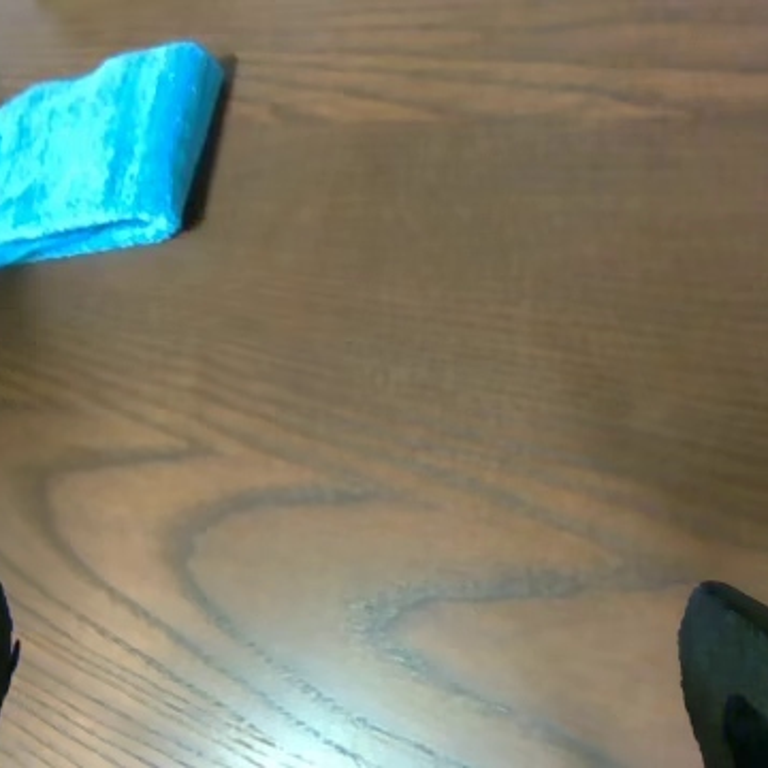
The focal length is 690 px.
- Left/right offset of the cloth seen at (75, 163) with respect to the end effector?
- 14.1cm left
- How far must you still advance to be level with the cloth seen at (75, 163)?
- 30.8cm
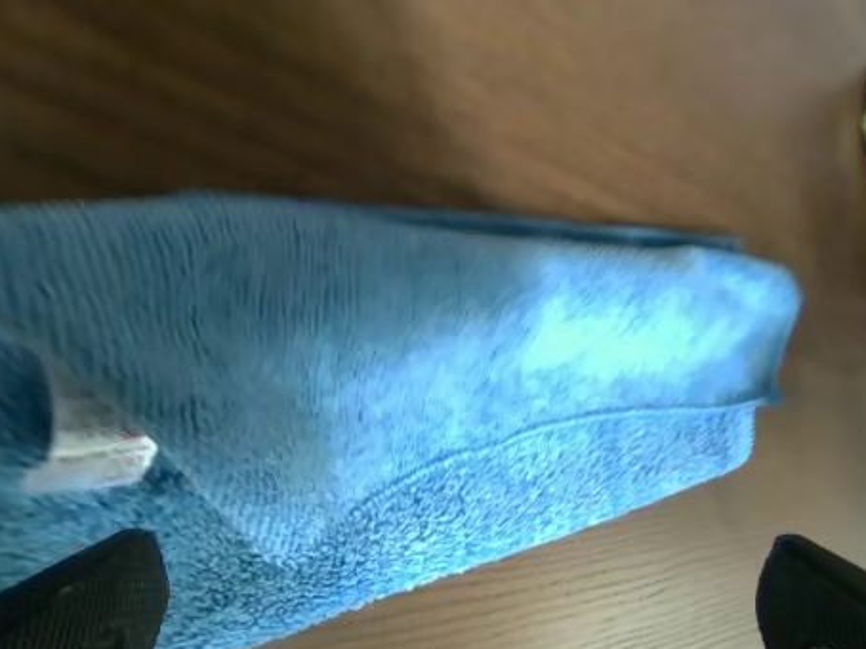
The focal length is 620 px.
- Left/right offset of the cloth seen at (422, 384) with respect to the end effector?
- 0.8cm left
- How far must you still advance to be level with the cloth seen at (422, 384)?
- 7.3cm
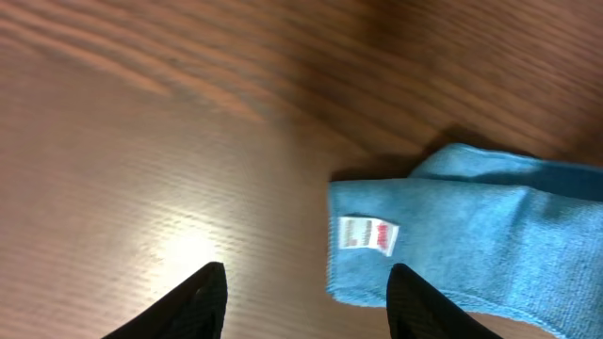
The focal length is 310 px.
- Left/right offset of the cloth seen at (501, 241) with respect to the end effector?
- 13.6cm right
- How far must you still advance to be level with the cloth seen at (501, 241)?
- 9.4cm
